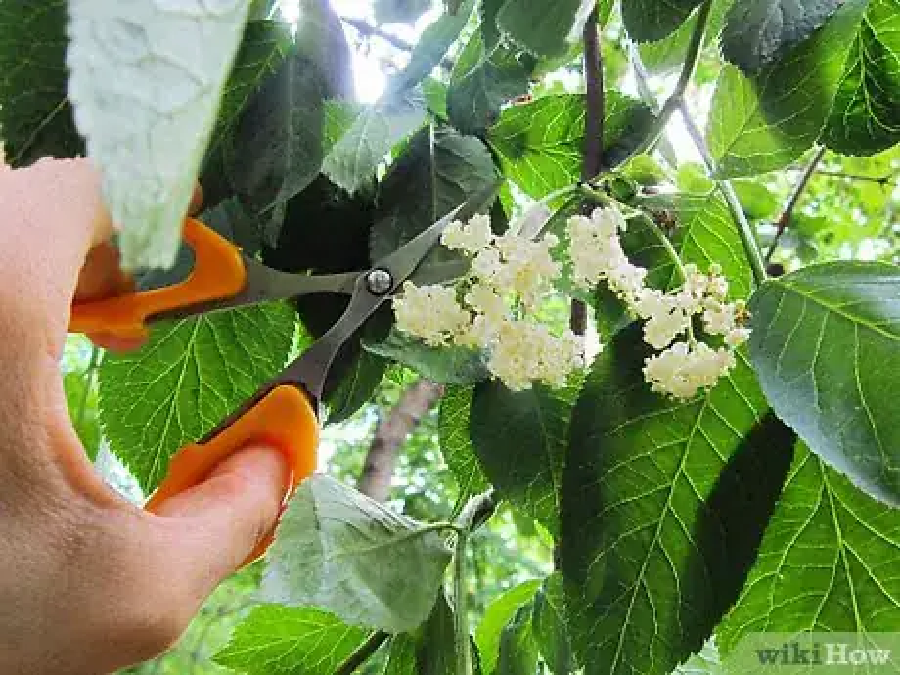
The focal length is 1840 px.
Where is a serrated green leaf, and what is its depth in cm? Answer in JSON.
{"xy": [188, 382], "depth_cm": 68.2}
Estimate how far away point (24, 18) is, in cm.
47.3
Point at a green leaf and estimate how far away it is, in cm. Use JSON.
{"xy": [664, 511], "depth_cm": 57.4}
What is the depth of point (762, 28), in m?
0.573
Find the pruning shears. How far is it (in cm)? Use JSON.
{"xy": [300, 378], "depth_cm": 60.6}
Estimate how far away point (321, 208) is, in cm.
65.8
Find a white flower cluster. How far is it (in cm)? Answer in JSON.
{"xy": [495, 308], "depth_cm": 56.8}
